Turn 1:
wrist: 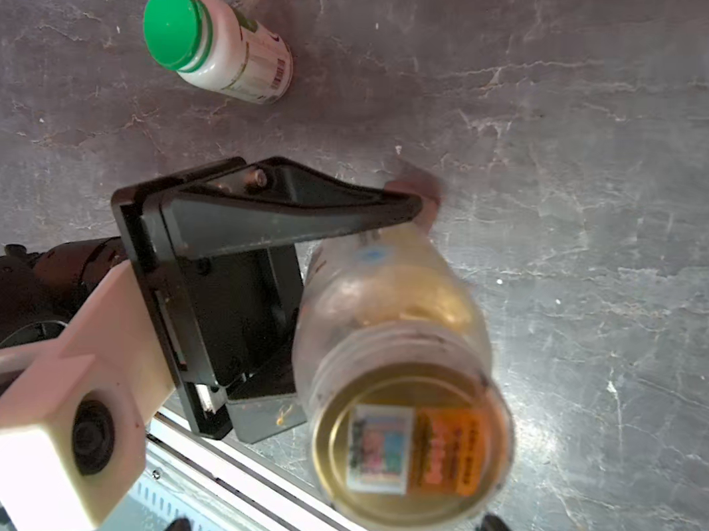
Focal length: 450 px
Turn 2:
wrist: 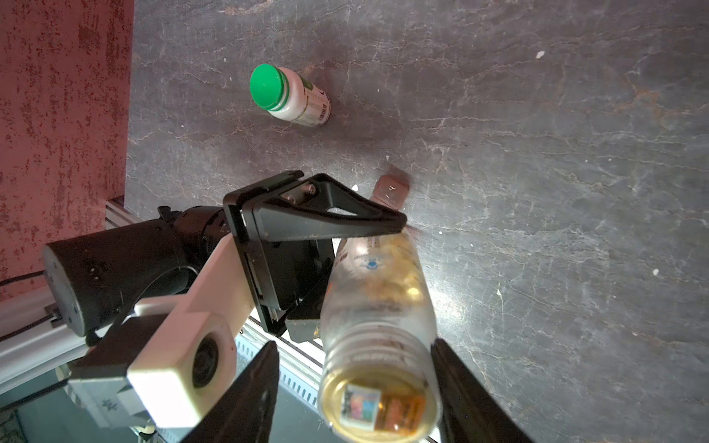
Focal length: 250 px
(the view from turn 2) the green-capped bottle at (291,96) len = 108 millimeters
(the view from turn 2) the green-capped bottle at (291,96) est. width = 50 millimeters
